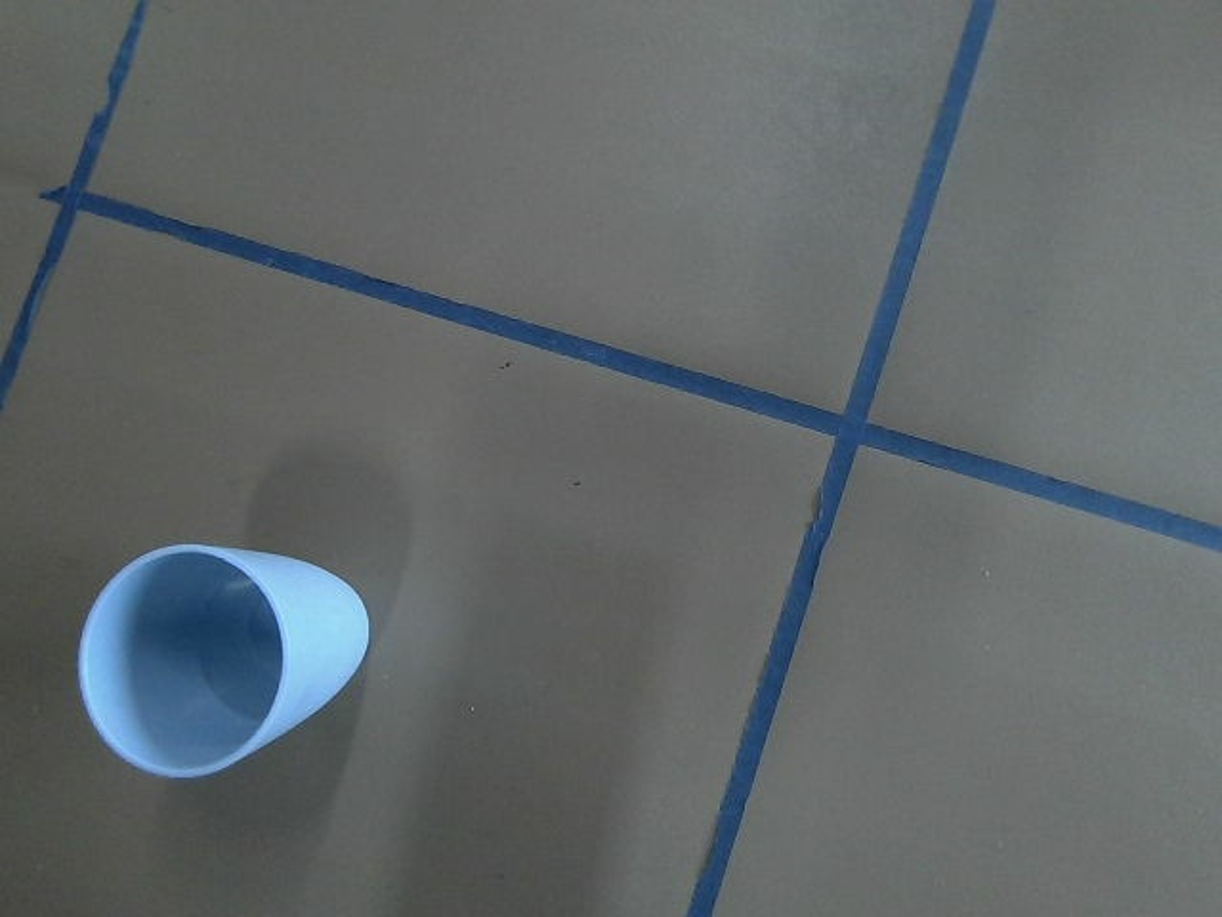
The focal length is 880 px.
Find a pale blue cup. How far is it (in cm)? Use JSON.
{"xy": [201, 660], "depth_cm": 36.8}
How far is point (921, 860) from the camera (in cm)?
37.0
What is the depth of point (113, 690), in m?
0.311
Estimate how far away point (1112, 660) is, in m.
0.370
